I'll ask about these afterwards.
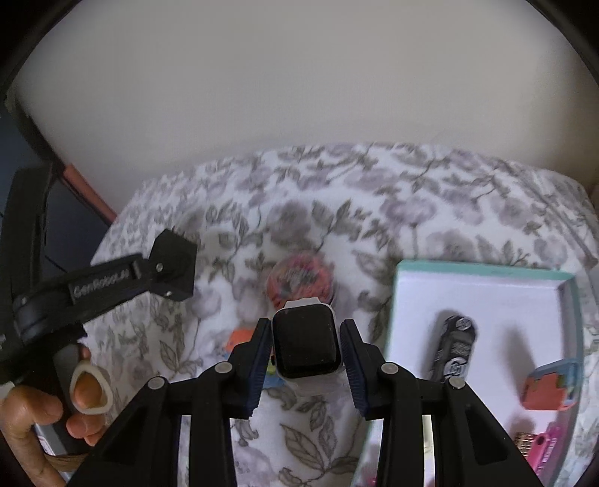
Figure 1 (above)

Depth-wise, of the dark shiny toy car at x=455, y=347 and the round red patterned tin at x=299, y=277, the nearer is the dark shiny toy car.
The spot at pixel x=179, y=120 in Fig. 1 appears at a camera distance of 43.0 cm.
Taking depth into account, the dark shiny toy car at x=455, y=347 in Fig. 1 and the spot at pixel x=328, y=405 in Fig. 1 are 12.2 cm apart.
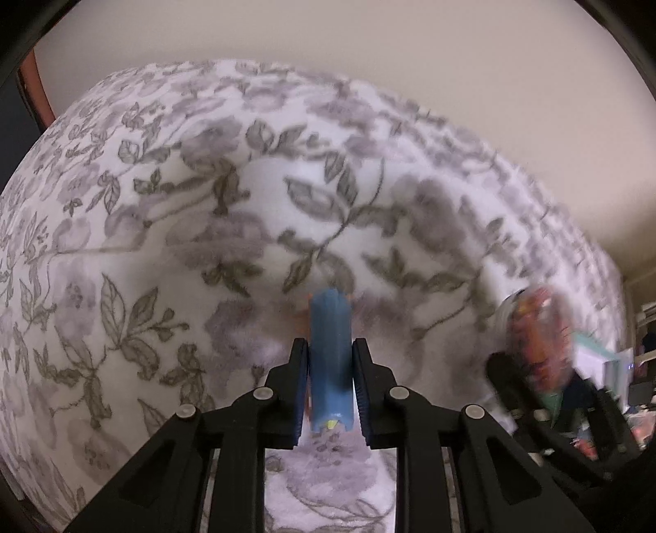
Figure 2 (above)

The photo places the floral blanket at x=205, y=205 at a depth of 16.5 cm.
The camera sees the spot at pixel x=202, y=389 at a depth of 12.6 cm.
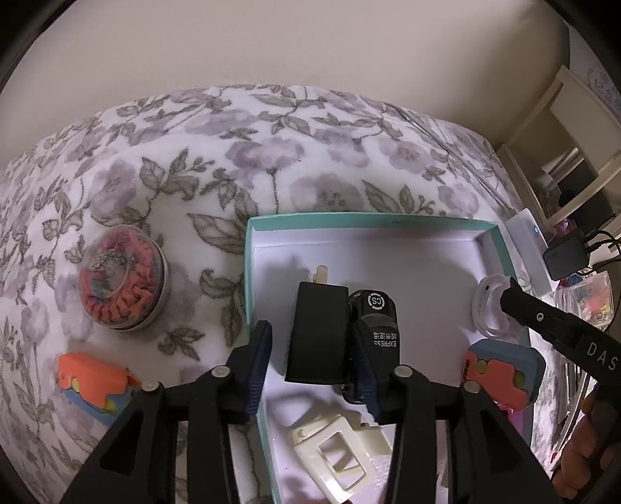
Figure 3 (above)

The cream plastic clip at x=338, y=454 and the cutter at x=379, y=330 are 8.9 cm apart.
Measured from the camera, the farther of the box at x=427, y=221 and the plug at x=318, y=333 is the box.
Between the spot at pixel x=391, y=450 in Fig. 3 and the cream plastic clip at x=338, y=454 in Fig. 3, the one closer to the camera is the spot at pixel x=391, y=450 in Fig. 3.
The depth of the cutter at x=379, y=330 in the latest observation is 12.8 cm.
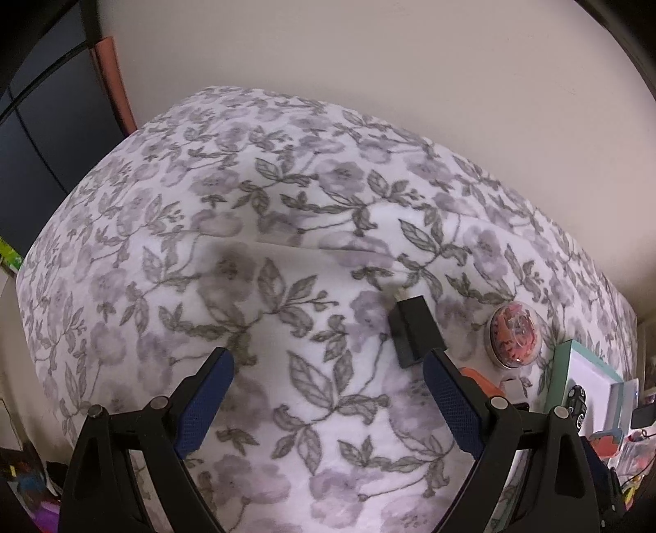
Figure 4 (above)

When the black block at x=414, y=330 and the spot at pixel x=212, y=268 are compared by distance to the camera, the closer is the black block at x=414, y=330.
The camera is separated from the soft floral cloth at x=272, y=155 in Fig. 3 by 20.0 cm.
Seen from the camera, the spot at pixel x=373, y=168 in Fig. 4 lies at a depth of 31.7 cm.
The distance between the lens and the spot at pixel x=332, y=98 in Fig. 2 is 23.0 cm.
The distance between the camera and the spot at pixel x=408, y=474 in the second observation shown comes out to 4.5 cm.
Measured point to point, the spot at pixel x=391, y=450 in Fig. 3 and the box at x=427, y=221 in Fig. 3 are 16.3 cm apart.
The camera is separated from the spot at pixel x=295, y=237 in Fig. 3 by 16.4 cm.
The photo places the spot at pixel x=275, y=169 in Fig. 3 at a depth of 19.5 cm.
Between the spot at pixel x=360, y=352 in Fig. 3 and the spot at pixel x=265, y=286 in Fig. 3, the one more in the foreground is the spot at pixel x=360, y=352 in Fig. 3.
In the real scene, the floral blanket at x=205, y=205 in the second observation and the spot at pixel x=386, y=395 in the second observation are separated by 16.9 cm, point to point.
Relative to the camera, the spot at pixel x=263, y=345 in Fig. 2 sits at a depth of 14.1 cm.
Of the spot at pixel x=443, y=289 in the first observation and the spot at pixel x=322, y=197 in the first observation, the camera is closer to the spot at pixel x=443, y=289 in the first observation.
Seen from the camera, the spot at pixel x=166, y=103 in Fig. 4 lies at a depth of 63.1 cm.
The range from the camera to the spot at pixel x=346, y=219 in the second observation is 17.6 cm.
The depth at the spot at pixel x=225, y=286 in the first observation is 28.7 cm.
